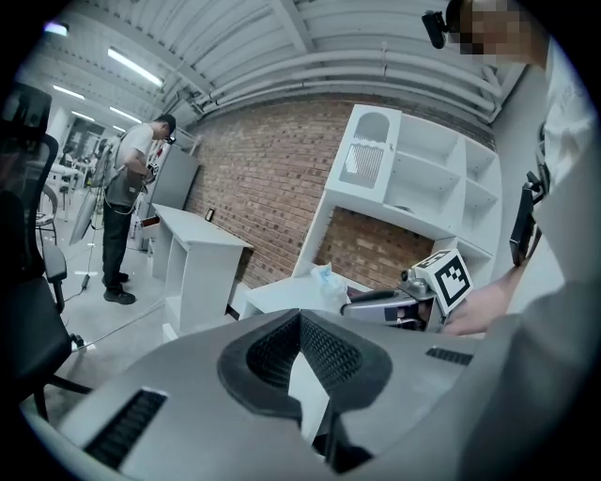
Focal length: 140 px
What's the 3D distance the surface at 195,296 to the surface at 200,186 in cm? Leave out the unit. -> 164.2
Can you tell me which is farther away, the surface at 200,186 or the surface at 291,193? -> surface at 200,186
what depth is the surface at 184,261 at
(Unit: cm) Leave out the unit. -> 98.3
From the camera's point of view, is the surface at 418,147 or the surface at 353,298 farther away? -> surface at 418,147
What is the depth value of the surface at 195,296 in cm? Leave out the unit. -> 85.7
Is the surface at 343,265 less than 71 cm out from the lens? Write 1 for yes and 0 for no. -> 0
